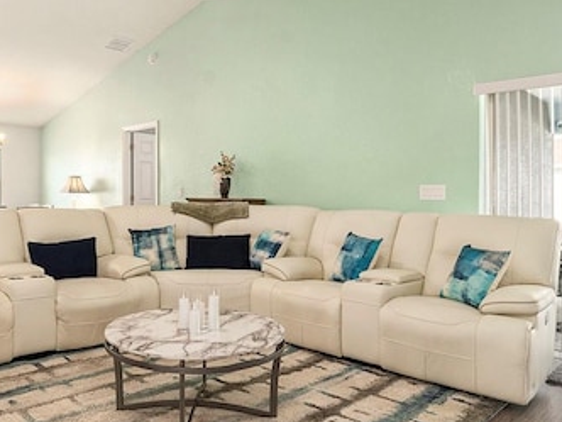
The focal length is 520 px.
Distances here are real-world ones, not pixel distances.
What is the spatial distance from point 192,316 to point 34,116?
277 inches

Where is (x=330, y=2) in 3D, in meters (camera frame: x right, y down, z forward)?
(0.45, -1.96, 4.89)

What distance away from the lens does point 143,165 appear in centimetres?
720

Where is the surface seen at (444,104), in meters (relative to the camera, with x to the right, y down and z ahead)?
(1.30, -0.87, 4.32)

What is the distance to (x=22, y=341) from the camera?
3306mm

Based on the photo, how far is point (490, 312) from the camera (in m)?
3.13

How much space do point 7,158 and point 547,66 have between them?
26.5 ft

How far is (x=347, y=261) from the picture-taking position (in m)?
4.05

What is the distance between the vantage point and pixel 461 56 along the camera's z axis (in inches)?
166

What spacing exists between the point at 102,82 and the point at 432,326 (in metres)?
6.02

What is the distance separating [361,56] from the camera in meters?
4.75

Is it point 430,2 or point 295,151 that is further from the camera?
point 295,151

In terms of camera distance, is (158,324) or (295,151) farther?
(295,151)

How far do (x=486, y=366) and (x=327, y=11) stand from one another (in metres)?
3.42

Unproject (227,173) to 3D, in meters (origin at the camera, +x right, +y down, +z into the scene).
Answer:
(-0.60, -0.41, 5.63)

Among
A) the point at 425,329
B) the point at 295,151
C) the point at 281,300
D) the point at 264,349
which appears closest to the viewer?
the point at 264,349

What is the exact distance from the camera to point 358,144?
190 inches

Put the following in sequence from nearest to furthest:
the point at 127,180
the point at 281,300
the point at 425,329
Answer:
1. the point at 425,329
2. the point at 281,300
3. the point at 127,180

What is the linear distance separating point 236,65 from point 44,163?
4972 millimetres

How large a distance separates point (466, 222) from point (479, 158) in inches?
26.6

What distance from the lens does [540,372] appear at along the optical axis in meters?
3.13

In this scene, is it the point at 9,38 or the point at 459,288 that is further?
the point at 9,38

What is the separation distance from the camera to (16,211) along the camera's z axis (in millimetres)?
4033
